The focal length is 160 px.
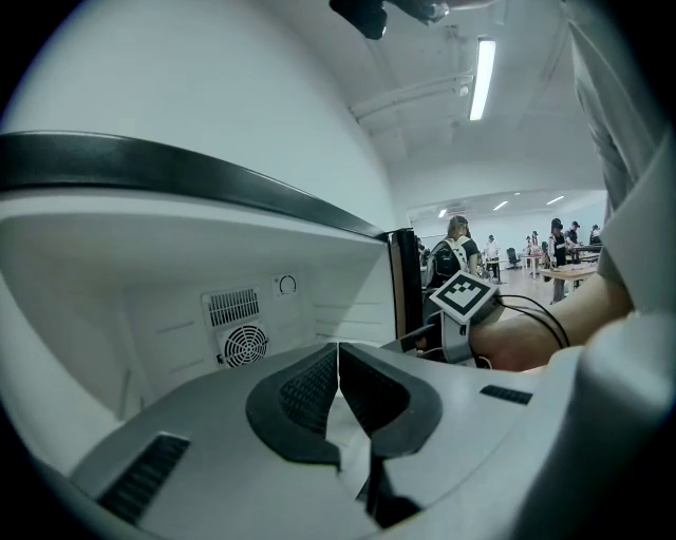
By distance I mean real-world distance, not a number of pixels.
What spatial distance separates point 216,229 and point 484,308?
0.844 ft

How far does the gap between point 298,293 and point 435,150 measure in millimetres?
3548

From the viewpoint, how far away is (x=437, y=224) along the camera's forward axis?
14.224 feet

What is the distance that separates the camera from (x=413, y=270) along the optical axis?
28.4 centimetres

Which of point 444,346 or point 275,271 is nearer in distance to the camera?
point 444,346

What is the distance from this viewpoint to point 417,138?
2.156 m

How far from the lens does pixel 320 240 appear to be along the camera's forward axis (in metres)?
0.136

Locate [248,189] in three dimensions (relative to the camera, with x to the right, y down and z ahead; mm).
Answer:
(-41, -38, 65)

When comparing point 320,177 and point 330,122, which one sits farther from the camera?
point 330,122

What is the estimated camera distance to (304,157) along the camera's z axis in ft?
1.879

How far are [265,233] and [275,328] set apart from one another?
0.871ft

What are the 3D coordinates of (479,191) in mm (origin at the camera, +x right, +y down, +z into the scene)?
(2508, -1385, 2114)

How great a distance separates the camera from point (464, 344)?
134mm

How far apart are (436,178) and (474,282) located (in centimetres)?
321.8

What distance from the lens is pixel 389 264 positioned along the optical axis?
11.37 inches

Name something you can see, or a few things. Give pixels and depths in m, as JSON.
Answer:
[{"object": "fan vent", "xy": [244, 343], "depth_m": 0.234}]

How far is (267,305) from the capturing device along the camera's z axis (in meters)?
0.291

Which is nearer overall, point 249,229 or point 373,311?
point 249,229
